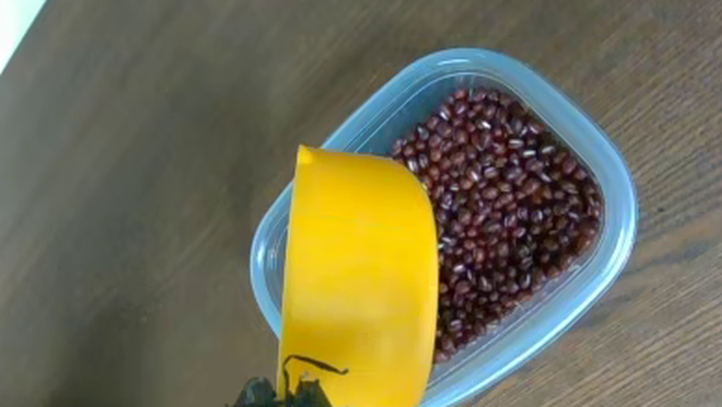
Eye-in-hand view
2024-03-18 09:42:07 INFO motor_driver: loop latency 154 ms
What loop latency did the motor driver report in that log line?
The motor driver reported a loop latency of 154 ms.
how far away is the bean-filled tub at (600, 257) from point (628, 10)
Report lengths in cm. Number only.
12.8
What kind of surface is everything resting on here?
It's a brown surface with a wood-grain look.
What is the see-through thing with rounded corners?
It's a clear plastic container holding small dark red beans.
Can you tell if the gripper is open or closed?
No, it's not clear from this view.
